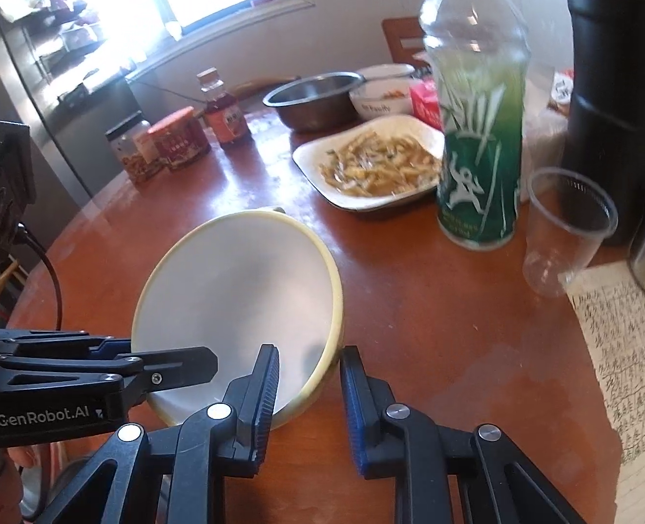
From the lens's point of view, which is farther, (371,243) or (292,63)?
(292,63)

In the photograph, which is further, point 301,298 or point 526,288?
point 526,288

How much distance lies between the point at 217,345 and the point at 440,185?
0.195 metres

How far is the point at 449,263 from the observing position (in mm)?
220

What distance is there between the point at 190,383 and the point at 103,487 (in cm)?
8.5

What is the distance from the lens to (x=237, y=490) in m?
0.142

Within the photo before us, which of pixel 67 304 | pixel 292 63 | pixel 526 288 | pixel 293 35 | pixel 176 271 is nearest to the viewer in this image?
pixel 176 271

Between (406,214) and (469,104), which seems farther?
(406,214)

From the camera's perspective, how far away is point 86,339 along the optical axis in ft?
0.427

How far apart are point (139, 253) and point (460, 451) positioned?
40.9 centimetres

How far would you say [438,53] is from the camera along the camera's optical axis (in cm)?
13.7

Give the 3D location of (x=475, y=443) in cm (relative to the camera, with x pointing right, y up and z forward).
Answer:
(4.1, -4.7, 6.1)

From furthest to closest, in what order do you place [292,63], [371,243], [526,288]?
[292,63]
[371,243]
[526,288]

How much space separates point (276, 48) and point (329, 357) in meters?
1.350

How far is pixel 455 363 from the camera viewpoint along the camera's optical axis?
169 mm

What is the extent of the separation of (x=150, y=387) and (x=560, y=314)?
25.2cm

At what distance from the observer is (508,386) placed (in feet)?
0.484

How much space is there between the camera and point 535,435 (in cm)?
12.0

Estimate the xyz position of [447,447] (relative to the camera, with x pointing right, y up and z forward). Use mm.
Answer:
(34, -49, 64)

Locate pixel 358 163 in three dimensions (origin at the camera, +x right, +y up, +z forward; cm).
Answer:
(4.0, 10.8, 31.8)

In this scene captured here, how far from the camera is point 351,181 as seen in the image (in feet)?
0.987

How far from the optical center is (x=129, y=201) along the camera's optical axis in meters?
0.502

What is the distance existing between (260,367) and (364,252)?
0.546ft
